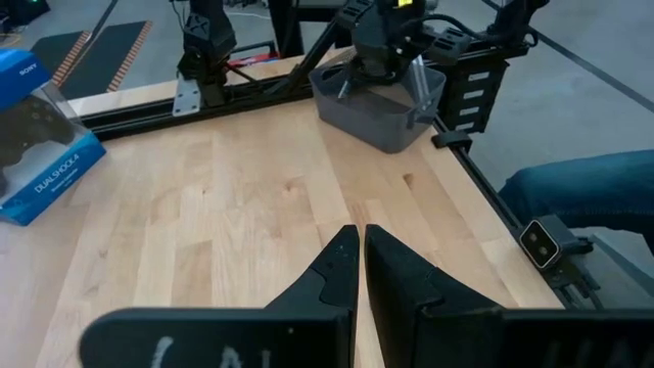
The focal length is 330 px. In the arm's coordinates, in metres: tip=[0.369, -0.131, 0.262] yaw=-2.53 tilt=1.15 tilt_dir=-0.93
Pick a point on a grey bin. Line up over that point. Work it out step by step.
Grey bin: at (384, 124)
Where the gripper would land: below the image
Offset right in the image: about 0.055 m
Offset up in the image: about 0.340 m
Image right, in the arm's axes = (cos(yaw), sin(yaw)) = (cos(-2.53), sin(-2.53)) = (-0.819, -0.574)
Image up, in the arm's axes = (-sin(yaw), cos(yaw)) = (0.574, -0.819)
Move = offset right * image right + offset up * image up = 0.055 * (-0.819, -0.574) + 0.340 * (0.574, -0.819) = (0.150, -0.310) m
New position = tip + move = (0.369, -0.131) + (0.150, -0.310) = (0.519, -0.441) m
Distance to move = sqrt(0.150^2 + (-0.310)^2) = 0.344 m
Already lined up (within 0.02 m)? 0.344 >= 0.02, so no
